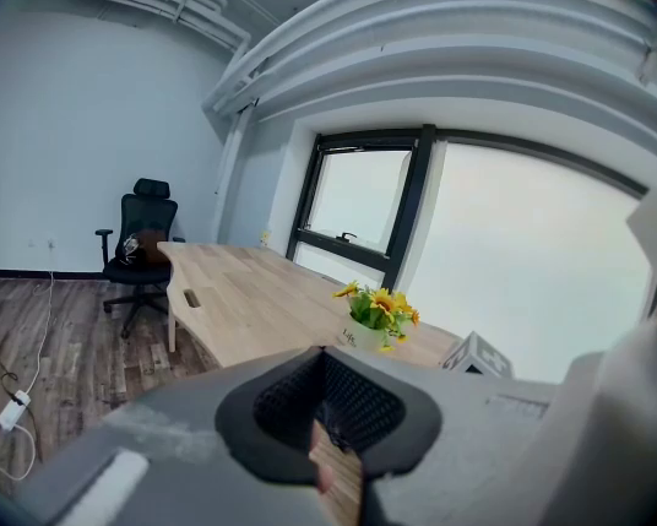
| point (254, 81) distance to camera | 39.3 inches |
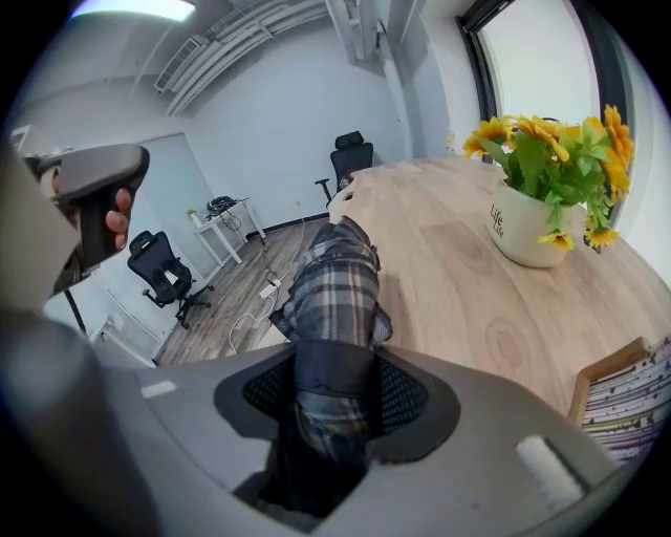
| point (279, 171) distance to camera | 80.0 inches |
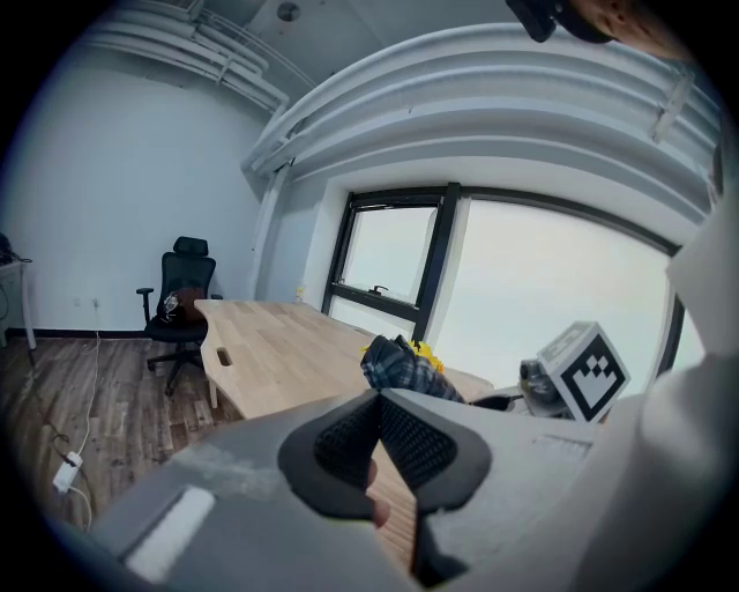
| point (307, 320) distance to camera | 35.9 inches |
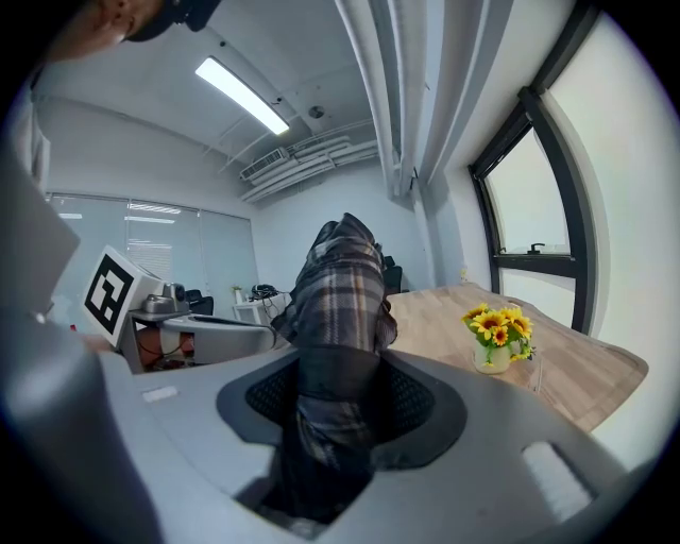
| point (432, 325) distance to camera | 25.6 inches |
